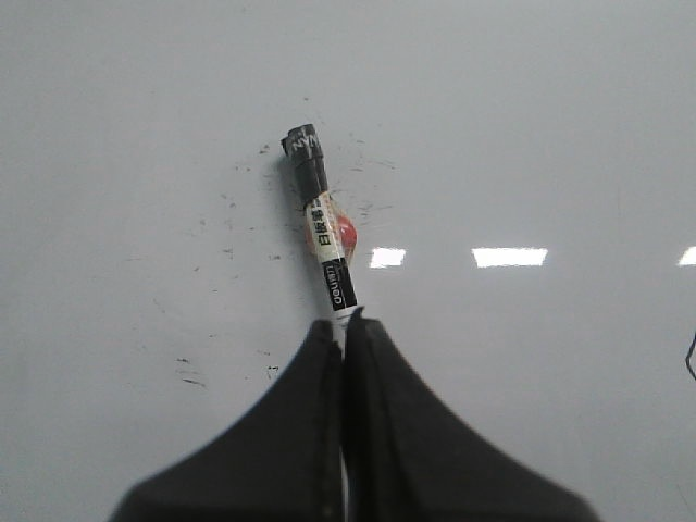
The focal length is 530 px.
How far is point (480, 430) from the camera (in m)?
0.317
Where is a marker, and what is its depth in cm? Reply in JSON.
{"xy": [300, 146], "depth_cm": 30.5}
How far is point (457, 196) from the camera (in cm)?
33.0
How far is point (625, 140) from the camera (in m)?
0.337
